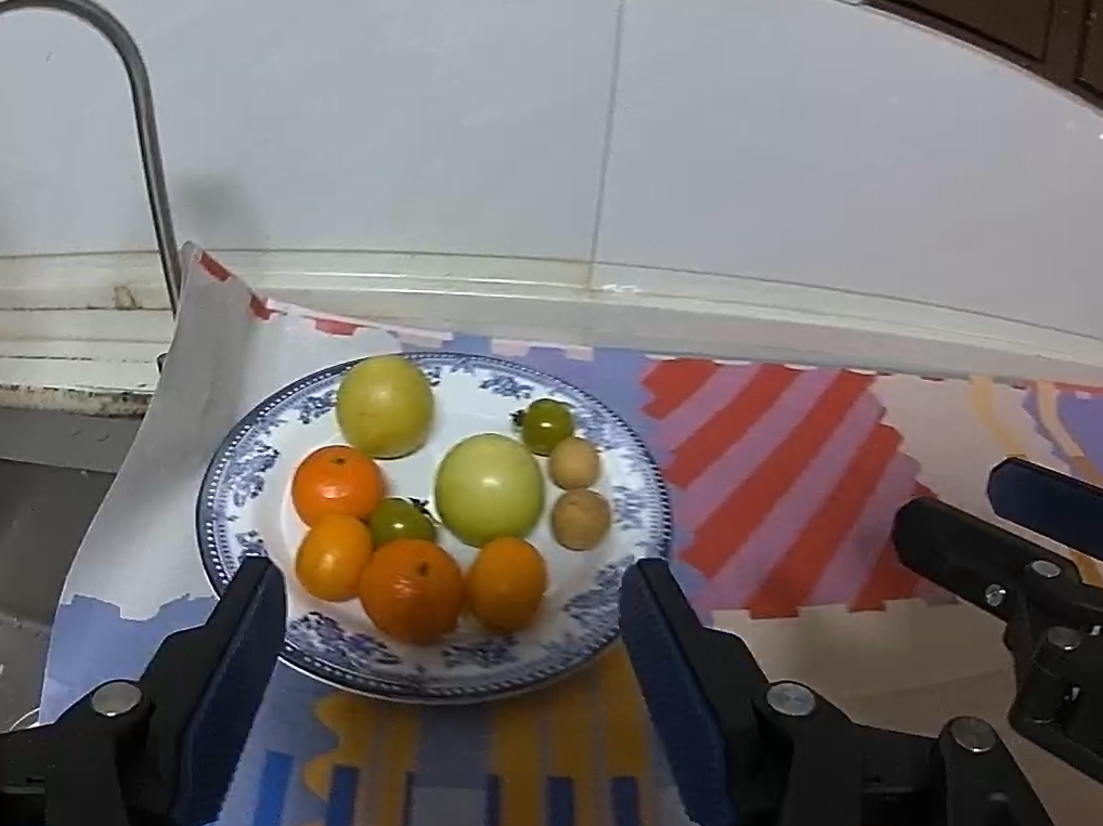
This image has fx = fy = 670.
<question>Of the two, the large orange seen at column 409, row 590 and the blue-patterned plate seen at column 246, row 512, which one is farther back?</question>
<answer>The blue-patterned plate</answer>
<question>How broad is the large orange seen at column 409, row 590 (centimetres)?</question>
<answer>3.9 cm</answer>
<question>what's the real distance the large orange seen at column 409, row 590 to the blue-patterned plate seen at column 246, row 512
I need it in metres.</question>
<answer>0.099 m</answer>
